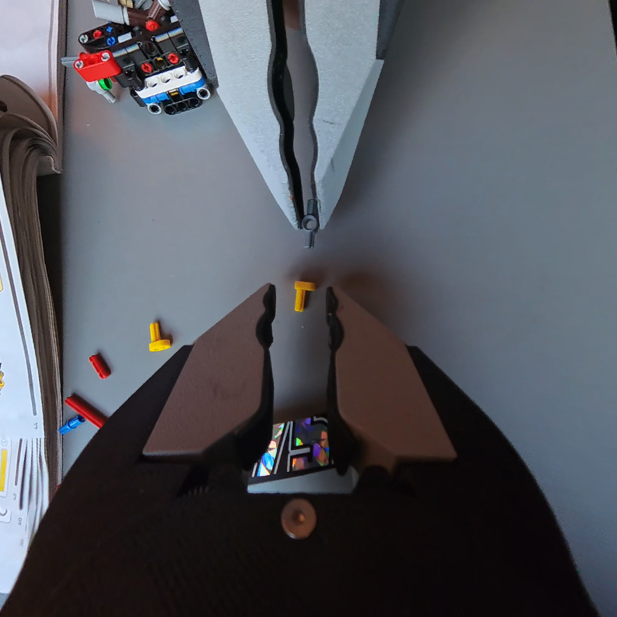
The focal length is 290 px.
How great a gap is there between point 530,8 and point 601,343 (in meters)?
0.182

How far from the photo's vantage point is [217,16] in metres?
0.103

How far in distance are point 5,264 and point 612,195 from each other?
31.8 centimetres

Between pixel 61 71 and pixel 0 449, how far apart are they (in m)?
0.246

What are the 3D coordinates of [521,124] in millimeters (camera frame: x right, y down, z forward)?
(112, -97, 159)

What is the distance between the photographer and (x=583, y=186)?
151 millimetres

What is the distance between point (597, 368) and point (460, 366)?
0.200 ft

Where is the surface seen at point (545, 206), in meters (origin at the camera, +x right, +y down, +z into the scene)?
(0.121, -0.052, 0.153)

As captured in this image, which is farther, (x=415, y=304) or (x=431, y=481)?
(x=415, y=304)

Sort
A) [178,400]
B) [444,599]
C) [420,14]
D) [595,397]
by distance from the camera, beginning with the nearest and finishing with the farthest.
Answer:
[444,599], [178,400], [595,397], [420,14]

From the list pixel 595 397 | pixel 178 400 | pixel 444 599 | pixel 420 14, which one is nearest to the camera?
pixel 444 599

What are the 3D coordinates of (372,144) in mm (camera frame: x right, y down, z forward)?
(36, -93, 168)

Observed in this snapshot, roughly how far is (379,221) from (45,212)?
0.214m

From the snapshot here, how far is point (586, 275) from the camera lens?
14.6cm

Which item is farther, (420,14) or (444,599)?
(420,14)

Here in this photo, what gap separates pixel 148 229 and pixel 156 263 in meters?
0.023

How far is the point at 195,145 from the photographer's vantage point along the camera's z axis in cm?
18.1

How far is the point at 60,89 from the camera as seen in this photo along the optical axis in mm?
195

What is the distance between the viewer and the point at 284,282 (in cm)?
16.5

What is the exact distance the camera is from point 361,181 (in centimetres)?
16.6

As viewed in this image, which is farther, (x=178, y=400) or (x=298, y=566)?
(x=178, y=400)

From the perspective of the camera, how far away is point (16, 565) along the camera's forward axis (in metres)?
0.159

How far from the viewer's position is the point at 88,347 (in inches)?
6.84
